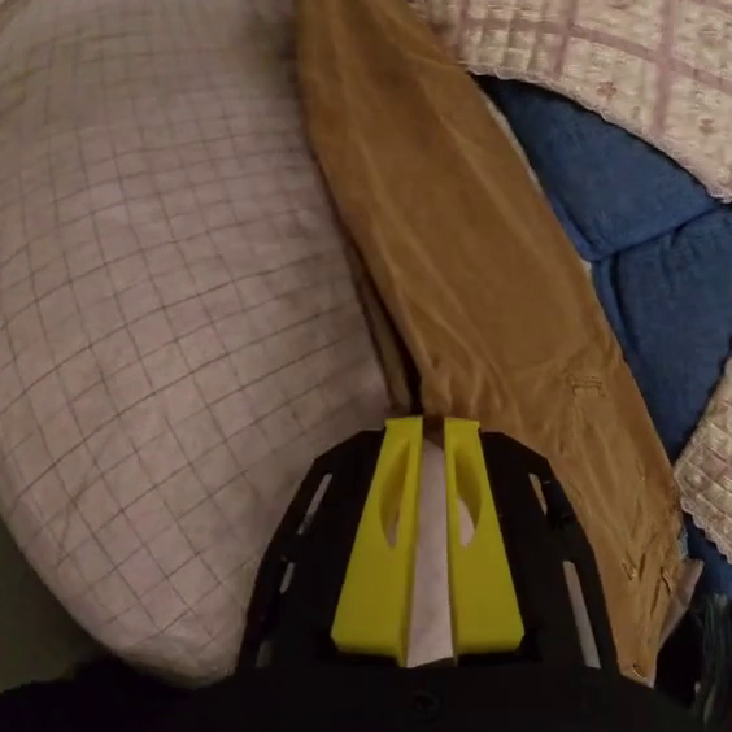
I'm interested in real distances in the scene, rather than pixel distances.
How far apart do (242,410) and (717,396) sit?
63.1 centimetres

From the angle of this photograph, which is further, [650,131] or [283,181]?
[650,131]

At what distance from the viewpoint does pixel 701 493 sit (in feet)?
1.412

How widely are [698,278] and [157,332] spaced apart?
25.86 inches

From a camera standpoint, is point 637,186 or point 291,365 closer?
point 291,365

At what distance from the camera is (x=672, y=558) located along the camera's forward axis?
378 millimetres

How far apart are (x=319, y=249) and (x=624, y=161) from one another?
1.574 feet

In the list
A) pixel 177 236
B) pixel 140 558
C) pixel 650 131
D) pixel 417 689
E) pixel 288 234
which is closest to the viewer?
pixel 417 689

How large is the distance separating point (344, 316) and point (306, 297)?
2.7cm

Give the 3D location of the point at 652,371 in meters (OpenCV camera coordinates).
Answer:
(0.456, -0.008, 0.469)

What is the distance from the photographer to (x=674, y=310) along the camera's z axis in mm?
430

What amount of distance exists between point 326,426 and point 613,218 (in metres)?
0.538

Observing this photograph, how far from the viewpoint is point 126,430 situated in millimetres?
156

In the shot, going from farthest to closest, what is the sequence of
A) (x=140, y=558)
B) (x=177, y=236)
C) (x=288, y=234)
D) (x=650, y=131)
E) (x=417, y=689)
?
(x=650, y=131) → (x=288, y=234) → (x=177, y=236) → (x=140, y=558) → (x=417, y=689)

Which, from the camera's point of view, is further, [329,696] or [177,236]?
[177,236]

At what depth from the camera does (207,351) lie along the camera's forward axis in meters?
0.185

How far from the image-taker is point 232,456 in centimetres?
17.7

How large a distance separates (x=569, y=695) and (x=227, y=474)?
17.1 centimetres

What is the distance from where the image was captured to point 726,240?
374 mm

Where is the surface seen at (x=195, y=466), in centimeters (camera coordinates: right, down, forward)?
(-8.5, 4.5, 16.7)

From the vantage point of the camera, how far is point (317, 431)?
20.4 cm

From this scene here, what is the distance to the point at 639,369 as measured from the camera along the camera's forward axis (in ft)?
1.607

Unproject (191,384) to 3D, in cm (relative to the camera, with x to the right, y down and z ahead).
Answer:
(-8.8, 0.7, 17.6)
